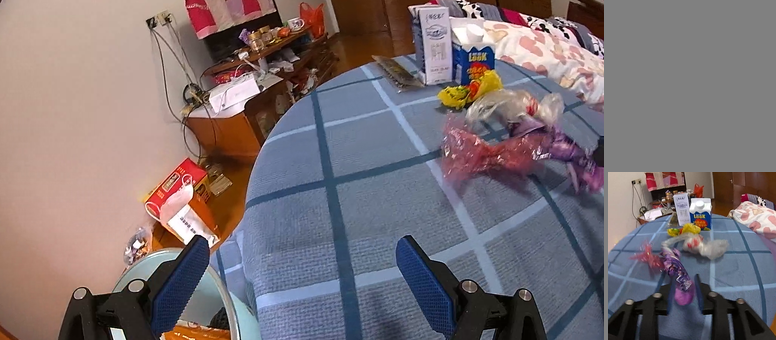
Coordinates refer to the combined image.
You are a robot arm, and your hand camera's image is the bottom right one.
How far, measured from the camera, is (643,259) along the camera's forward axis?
0.24 m

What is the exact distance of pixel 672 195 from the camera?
48.28 inches

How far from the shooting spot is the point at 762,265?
177mm

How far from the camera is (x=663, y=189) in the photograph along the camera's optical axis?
1.26 meters

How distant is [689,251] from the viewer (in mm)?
248

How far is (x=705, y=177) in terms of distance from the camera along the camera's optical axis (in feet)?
7.92

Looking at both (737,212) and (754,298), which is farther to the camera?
(737,212)

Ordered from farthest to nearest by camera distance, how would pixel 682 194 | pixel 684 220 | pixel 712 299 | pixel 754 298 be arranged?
pixel 684 220
pixel 682 194
pixel 754 298
pixel 712 299

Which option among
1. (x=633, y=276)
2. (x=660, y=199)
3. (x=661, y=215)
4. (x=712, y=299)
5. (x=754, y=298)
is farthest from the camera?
(x=660, y=199)

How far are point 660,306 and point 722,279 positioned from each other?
0.466ft

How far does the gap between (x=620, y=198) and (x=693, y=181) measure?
6.816 ft

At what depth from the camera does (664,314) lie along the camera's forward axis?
60 mm

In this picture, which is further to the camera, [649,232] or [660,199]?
[660,199]

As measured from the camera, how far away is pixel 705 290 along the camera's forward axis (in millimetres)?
85

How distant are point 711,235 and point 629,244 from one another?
0.30m

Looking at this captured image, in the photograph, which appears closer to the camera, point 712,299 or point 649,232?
point 712,299

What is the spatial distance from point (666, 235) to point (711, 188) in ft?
12.99

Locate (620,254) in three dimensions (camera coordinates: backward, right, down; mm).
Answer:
(-258, -253, -2)

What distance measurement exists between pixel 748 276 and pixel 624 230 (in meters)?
1.60

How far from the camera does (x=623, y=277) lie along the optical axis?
0.20m

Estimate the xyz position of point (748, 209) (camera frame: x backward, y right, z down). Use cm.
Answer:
(-72.4, 58.1, -45.9)

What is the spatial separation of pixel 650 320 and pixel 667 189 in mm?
1824

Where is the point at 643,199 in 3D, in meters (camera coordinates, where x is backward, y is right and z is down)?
(-1.187, -0.791, -0.949)
